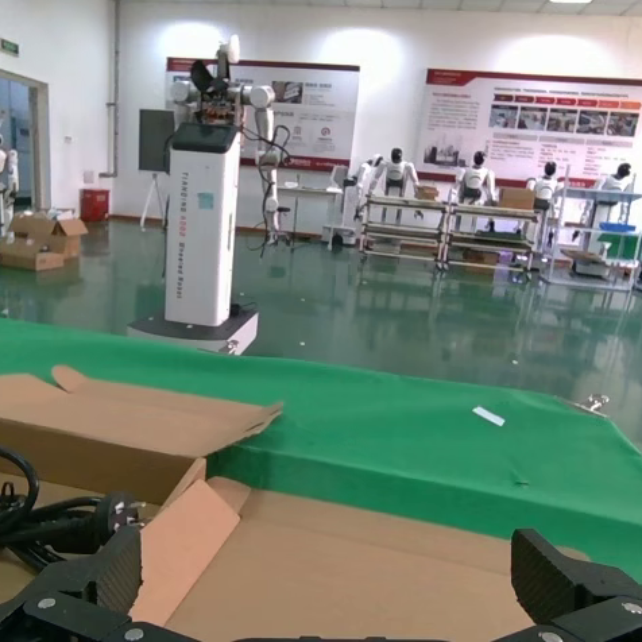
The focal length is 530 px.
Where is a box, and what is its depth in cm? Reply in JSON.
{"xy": [515, 197], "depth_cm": 567.9}
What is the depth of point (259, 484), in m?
0.50
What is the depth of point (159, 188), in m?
6.88
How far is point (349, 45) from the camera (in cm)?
618.3
